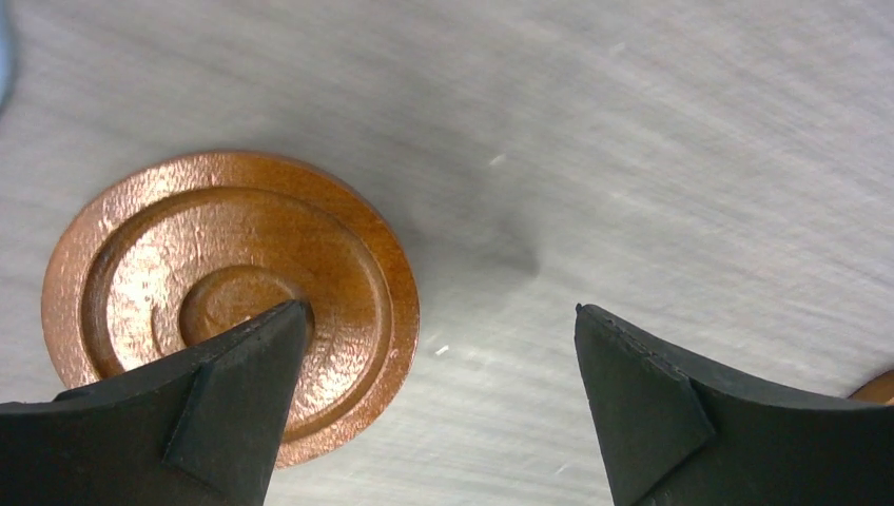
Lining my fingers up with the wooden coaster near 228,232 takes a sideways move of 2.5 inches to the left.
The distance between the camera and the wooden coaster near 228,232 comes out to 5.4 inches.
